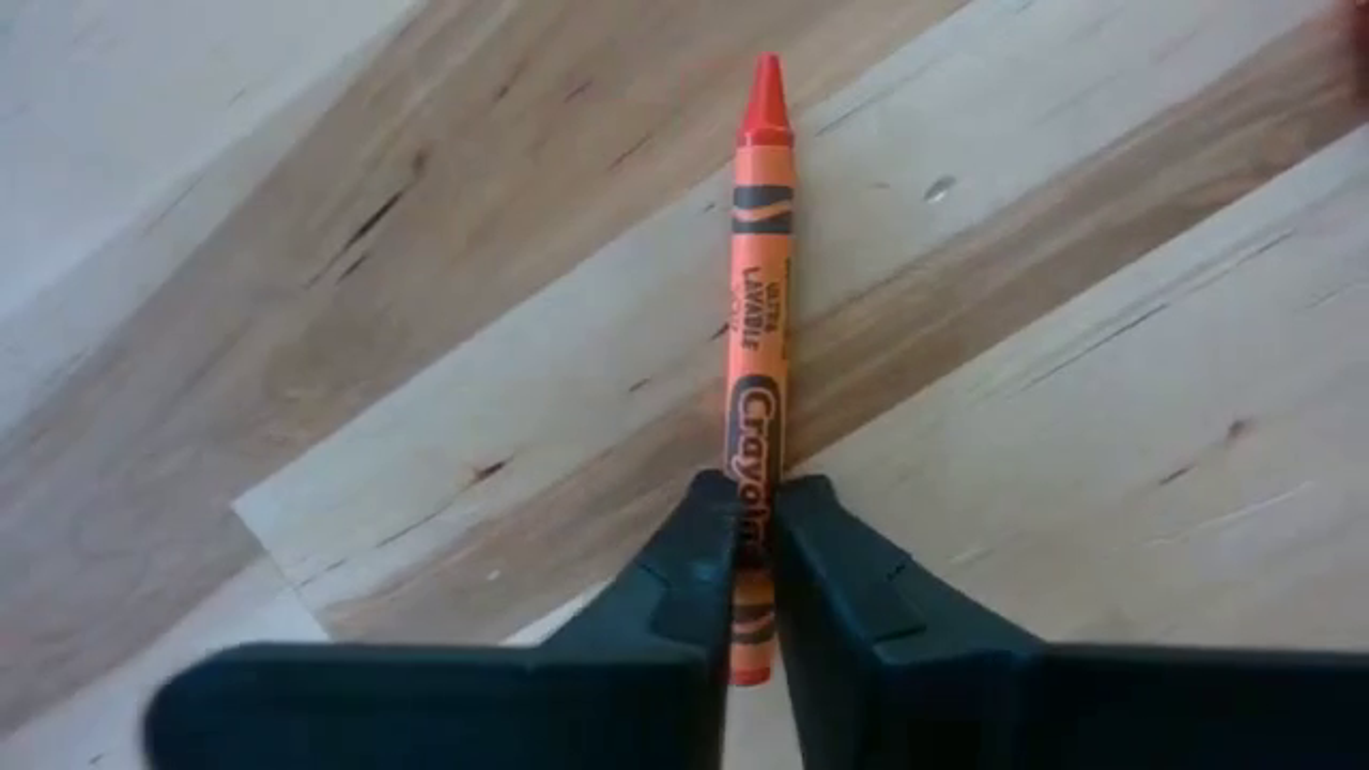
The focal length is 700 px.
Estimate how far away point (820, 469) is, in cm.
9.3
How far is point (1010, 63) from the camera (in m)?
0.080
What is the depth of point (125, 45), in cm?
9.2
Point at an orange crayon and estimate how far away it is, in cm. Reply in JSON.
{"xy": [754, 319], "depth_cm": 8.6}
